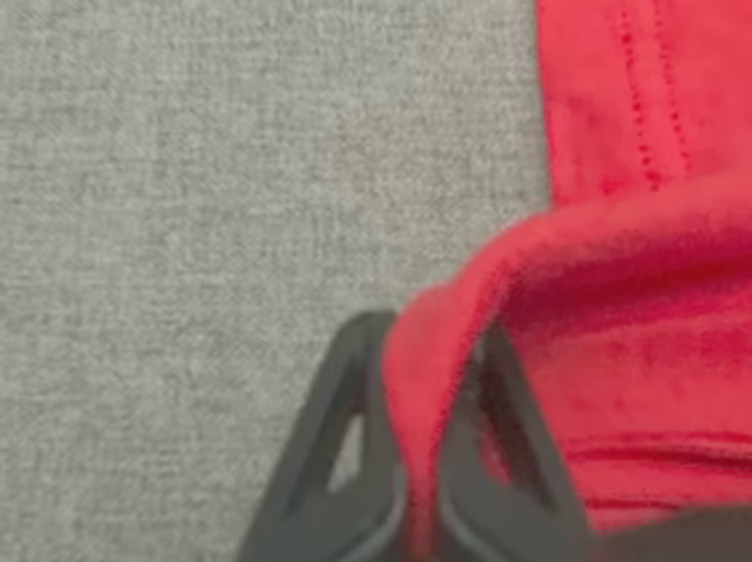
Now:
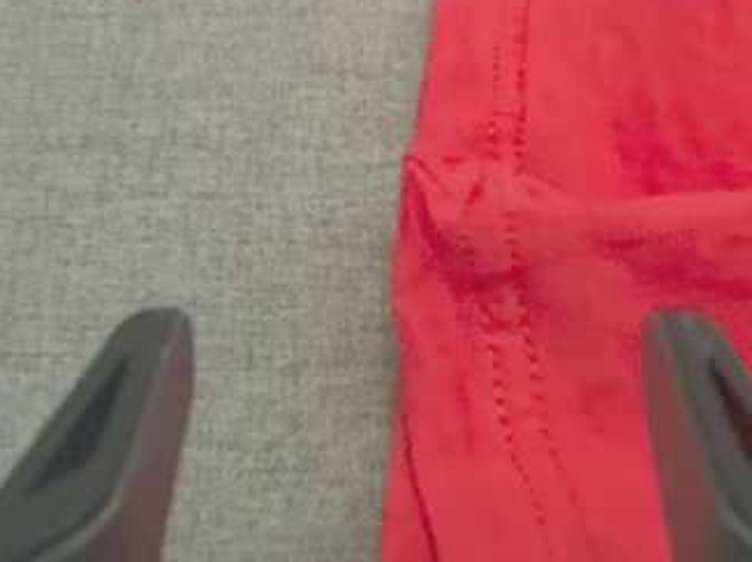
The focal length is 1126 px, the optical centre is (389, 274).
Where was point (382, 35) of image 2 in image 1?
out of view
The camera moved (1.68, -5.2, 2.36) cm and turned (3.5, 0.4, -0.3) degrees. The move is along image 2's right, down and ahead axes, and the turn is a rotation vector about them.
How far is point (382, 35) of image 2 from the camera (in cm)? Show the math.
Same point in image 1: out of view, so can't triangulate
Depth by eye ≈ 19.8 cm
